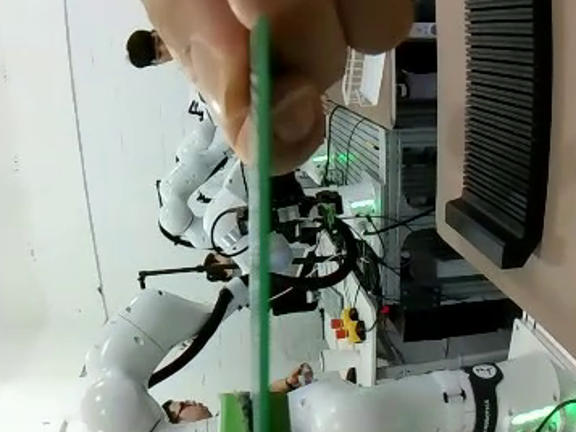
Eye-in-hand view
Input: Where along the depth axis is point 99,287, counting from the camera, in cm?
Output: Approx. 535.1 centimeters
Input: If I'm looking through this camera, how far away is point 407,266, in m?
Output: Approx. 2.282 meters
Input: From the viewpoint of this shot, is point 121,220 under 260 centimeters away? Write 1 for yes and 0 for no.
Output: 0
